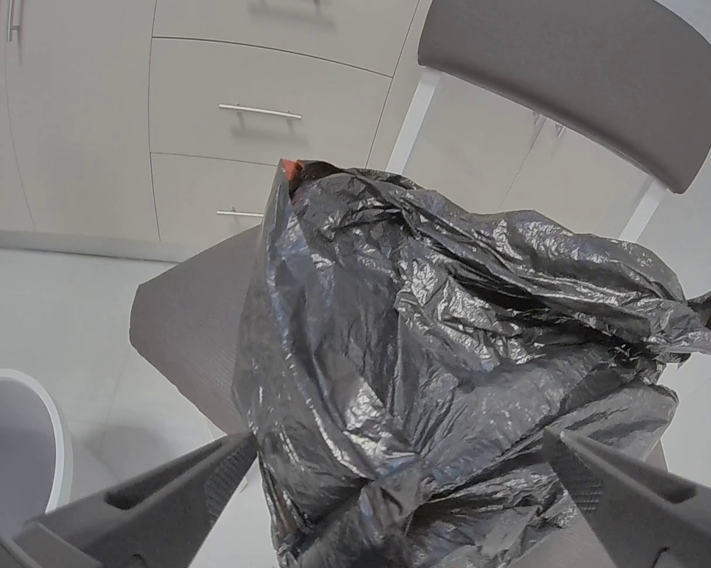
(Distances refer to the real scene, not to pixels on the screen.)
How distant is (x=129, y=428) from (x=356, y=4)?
0.83 m

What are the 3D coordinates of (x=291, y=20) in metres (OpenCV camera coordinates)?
(-0.121, -0.445, 0.413)

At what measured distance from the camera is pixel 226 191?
2.004 ft

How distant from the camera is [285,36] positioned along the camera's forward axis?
0.43 metres

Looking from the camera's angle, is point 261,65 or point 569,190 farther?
point 569,190

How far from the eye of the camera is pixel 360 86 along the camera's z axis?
0.51 m

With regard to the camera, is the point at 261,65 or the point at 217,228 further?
the point at 217,228

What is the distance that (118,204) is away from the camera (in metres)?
0.58

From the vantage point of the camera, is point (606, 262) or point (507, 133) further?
point (507, 133)

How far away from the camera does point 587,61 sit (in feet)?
0.76

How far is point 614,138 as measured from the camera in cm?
25.7

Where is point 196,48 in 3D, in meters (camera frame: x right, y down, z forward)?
(-0.289, -0.405, 0.417)

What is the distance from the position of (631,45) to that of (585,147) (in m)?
0.53

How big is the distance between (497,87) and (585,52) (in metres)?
0.11

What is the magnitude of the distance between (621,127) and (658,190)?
0.10m

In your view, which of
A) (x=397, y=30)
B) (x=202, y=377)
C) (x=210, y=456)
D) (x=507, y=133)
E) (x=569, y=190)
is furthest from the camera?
(x=569, y=190)

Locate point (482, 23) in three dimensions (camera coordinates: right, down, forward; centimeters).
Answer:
(14.0, -30.9, 26.8)

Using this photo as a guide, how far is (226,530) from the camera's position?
377 mm

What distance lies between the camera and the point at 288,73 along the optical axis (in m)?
0.47

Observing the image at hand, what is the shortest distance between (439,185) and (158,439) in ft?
2.52

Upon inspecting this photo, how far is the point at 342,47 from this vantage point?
0.45 meters

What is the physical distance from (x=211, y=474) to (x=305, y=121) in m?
0.59

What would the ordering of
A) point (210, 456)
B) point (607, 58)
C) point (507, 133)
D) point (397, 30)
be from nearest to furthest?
point (210, 456)
point (607, 58)
point (397, 30)
point (507, 133)
